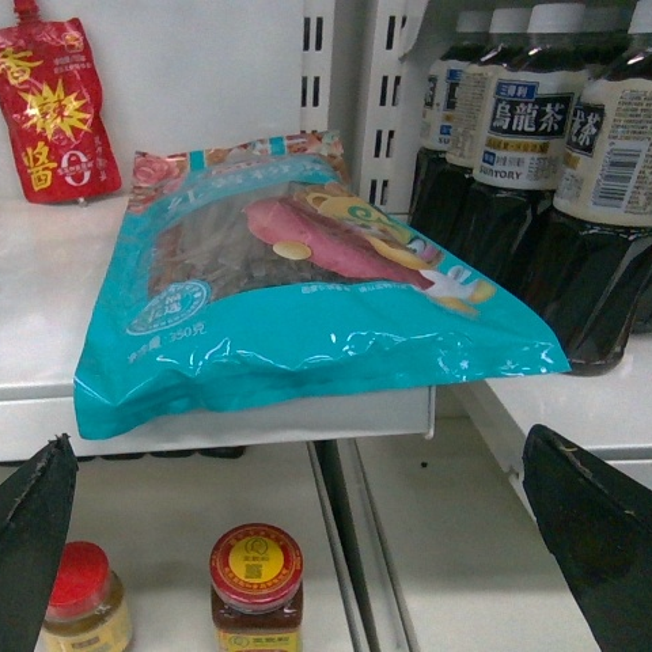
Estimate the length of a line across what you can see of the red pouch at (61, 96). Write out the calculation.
Actual size ~ 9.0 cm
Endpoints: (4, 114), (100, 84)
Size in the image = sqrt((100 - 4)**2 + (114 - 84)**2) = 101 px
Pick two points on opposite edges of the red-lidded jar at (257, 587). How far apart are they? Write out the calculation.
Actual size ~ 6.3 cm
Endpoints: (212, 587), (302, 587)
Size in the image = 302 - 212 = 90 px
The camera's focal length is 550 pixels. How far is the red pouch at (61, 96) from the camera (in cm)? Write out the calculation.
Depth = focal length * actual size / size in the image = 550 * 9.0 / 101 = 49.0 cm
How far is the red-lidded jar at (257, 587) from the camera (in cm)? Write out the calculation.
Depth = focal length * actual size / size in the image = 550 * 6.3 / 90 = 38.5 cm
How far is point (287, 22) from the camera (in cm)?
48.9
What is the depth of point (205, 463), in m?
0.63
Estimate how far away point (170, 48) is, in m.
0.48
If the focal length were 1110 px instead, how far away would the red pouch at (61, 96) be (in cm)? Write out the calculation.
Depth = focal length * actual size / size in the image = 1110 * 9.0 / 101 = 98.9 cm
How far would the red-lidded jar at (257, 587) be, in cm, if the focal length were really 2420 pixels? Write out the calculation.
Depth = focal length * actual size / size in the image = 2420 * 6.3 / 90 = 169.4 cm
